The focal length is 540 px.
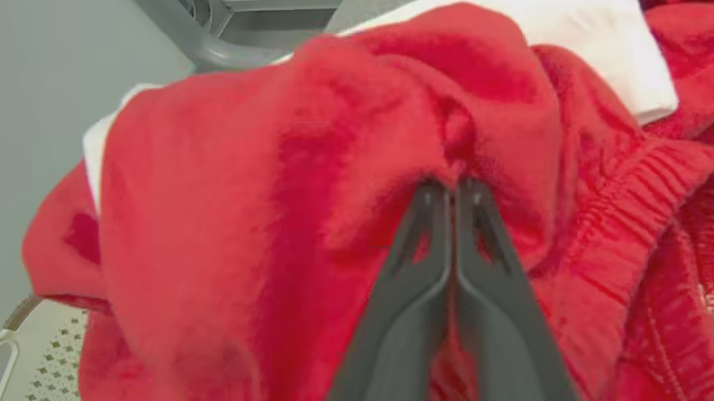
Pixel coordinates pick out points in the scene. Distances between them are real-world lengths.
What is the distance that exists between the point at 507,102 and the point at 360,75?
0.033m

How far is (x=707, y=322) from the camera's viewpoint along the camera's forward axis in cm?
12.1

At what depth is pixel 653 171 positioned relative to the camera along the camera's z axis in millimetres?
120

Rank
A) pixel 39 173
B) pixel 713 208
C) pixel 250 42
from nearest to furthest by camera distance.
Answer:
1. pixel 713 208
2. pixel 39 173
3. pixel 250 42

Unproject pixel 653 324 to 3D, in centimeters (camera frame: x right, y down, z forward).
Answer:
(7.4, 3.1, 12.8)

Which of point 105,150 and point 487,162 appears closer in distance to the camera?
point 487,162

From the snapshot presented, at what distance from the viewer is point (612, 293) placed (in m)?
0.118

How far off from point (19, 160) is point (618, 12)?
603 mm

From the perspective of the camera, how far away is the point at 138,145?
0.430 ft

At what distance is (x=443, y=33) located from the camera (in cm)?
12.1

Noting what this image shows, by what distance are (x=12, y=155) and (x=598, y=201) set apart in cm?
60.6

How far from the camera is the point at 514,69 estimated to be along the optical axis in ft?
0.380

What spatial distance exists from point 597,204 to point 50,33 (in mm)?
630

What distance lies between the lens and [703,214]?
13.2 cm

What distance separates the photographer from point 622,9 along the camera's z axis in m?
0.145

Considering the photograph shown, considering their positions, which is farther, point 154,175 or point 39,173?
point 39,173

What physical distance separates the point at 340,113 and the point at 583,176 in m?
0.059

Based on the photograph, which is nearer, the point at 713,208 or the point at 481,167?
the point at 481,167

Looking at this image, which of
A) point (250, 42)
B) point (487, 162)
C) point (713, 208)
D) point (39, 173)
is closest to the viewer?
point (487, 162)

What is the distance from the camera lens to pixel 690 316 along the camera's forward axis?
122 millimetres

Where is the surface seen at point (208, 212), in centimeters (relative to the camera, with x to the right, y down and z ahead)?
(-2.9, 0.2, 11.4)

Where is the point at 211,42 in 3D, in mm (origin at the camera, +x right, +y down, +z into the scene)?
(-203, -226, 787)

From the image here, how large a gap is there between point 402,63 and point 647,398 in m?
0.106
